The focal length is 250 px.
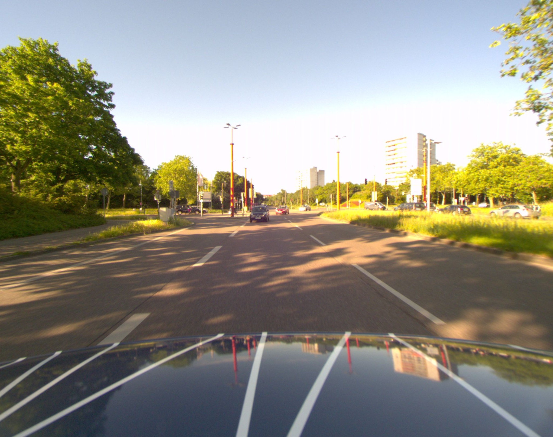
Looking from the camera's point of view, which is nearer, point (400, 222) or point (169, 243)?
point (169, 243)

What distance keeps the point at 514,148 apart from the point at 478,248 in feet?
226

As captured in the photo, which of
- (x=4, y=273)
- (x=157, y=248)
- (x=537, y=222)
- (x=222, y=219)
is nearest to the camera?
(x=4, y=273)

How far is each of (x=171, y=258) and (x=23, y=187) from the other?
15435 millimetres

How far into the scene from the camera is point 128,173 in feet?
72.0

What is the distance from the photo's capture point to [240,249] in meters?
9.66

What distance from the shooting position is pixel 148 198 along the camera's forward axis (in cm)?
7391

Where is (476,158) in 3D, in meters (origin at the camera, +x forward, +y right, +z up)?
(61.76, 48.24, 14.58)

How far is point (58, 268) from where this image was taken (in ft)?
23.4

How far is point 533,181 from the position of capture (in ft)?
137

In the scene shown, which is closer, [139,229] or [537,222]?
[537,222]

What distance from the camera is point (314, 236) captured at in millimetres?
12490

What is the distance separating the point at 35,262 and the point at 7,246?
12.5 feet

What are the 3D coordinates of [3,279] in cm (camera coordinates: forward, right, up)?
(608, -705, -156)

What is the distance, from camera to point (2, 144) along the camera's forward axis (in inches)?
530

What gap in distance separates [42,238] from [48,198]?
4.76 metres

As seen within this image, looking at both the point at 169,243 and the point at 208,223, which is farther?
the point at 208,223

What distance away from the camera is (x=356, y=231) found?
45.8 ft

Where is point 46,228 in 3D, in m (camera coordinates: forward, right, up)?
(12.88, -12.61, -0.54)

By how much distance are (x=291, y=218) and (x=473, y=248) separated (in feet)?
64.0

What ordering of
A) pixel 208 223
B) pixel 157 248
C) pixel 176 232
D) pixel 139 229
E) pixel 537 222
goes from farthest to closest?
1. pixel 208 223
2. pixel 176 232
3. pixel 139 229
4. pixel 537 222
5. pixel 157 248

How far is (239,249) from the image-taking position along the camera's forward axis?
31.1ft

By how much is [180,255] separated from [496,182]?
7184 centimetres
